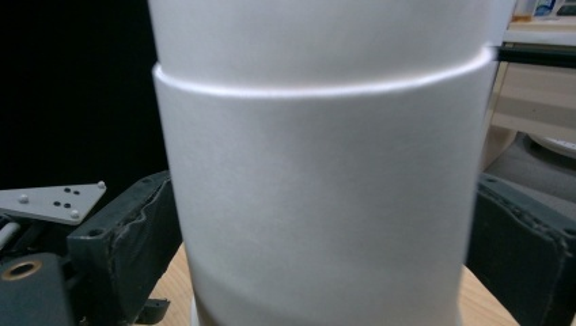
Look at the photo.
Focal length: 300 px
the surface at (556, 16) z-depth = 4 ft
